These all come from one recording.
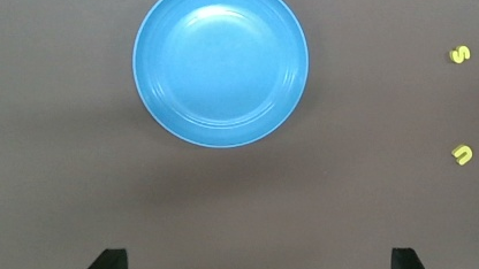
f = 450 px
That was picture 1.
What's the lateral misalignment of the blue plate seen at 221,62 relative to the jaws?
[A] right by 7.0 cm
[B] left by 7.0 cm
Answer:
[B]
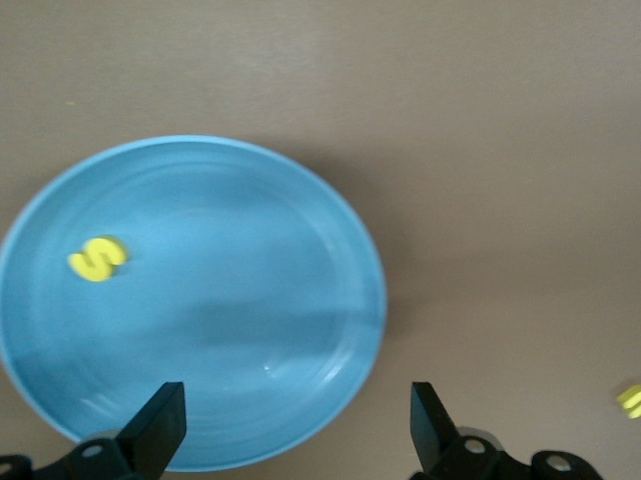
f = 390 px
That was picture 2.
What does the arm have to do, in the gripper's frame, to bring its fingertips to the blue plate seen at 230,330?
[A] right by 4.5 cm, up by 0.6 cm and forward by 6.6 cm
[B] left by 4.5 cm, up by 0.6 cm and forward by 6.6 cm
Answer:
[B]
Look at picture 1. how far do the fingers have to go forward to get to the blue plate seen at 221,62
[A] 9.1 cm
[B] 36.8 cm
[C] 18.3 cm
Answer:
[B]
